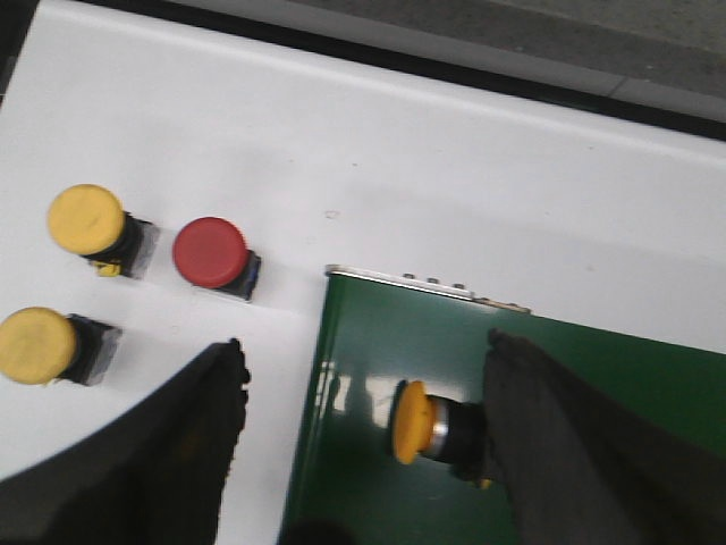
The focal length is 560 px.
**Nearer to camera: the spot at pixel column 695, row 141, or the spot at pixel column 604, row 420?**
the spot at pixel column 604, row 420

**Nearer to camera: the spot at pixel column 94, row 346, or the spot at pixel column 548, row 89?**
the spot at pixel column 94, row 346

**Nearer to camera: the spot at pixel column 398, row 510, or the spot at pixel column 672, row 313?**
the spot at pixel column 398, row 510

